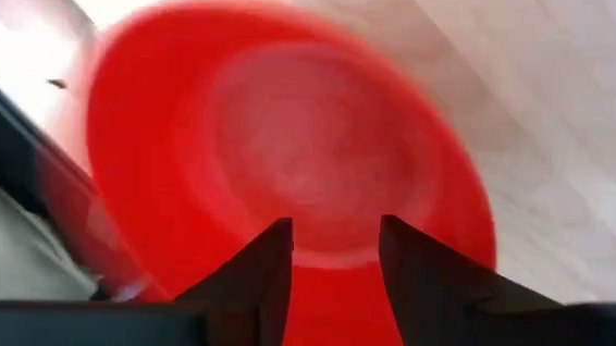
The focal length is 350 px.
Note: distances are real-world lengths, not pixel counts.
measured distance the point at 196,77 to the point at 464,206 ... 101 mm.
nearer of the point at 200,250 and the point at 236,41 ... The point at 236,41.
further back: the point at 464,206 or the point at 313,193 ... The point at 313,193.
